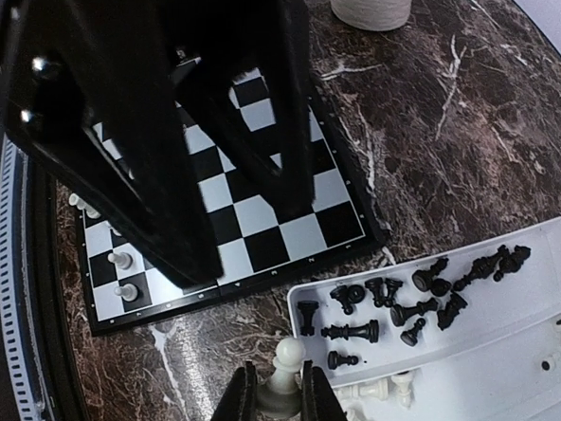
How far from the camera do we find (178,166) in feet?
0.205

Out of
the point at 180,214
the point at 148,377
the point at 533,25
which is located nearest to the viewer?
the point at 180,214

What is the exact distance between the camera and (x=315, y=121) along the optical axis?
11.59 inches

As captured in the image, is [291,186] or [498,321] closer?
[291,186]

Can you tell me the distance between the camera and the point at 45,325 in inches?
11.17

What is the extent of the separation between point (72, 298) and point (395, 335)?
32.1cm

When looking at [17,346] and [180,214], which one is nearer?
[180,214]

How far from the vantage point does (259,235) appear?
0.269 meters

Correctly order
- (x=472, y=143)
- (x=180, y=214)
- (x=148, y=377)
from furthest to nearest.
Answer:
(x=472, y=143) > (x=148, y=377) > (x=180, y=214)

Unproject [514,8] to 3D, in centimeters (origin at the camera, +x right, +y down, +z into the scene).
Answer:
(35.6, -30.9, 33.9)

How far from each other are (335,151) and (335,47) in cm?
14.8

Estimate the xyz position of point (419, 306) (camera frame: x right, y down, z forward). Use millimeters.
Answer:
(113, 78, 240)

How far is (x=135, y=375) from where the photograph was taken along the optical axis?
0.851 ft

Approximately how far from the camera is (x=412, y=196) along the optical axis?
0.279 m

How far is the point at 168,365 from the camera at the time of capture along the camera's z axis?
26.0 centimetres

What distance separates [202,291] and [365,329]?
0.137 m

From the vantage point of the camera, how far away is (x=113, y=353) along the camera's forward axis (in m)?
0.268

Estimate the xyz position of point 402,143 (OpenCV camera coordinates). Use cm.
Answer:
(11.8, -6.5, 29.5)

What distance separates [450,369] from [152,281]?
0.272 m

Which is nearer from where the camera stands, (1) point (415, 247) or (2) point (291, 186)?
(2) point (291, 186)

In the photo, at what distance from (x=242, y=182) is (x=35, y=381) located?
1.086 feet

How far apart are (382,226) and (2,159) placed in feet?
1.737

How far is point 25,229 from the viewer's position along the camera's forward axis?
1.057 feet
